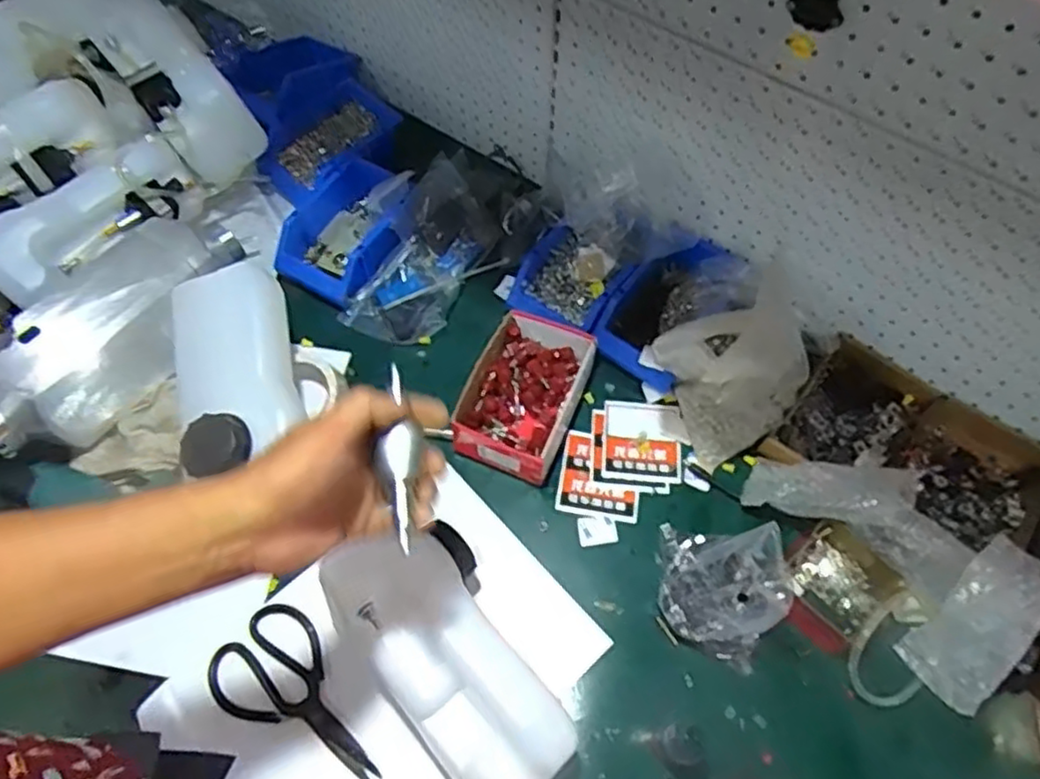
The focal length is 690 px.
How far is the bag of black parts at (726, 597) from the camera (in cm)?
68.8
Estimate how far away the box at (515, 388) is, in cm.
81.0
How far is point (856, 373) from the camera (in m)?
0.766
